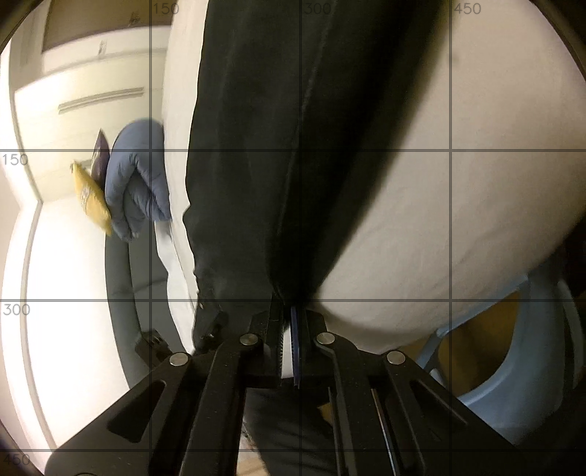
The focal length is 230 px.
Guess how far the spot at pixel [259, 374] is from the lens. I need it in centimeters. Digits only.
7
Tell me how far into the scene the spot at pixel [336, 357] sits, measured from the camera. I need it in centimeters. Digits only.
7
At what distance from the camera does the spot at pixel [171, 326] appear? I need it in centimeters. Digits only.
156
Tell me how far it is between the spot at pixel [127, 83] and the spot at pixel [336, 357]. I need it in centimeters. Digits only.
304
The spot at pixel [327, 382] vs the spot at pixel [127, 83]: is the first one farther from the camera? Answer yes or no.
No.
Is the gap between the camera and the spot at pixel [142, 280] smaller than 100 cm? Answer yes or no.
No.
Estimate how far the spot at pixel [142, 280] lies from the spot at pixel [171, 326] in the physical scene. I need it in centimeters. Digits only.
50
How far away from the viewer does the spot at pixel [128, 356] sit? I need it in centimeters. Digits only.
130
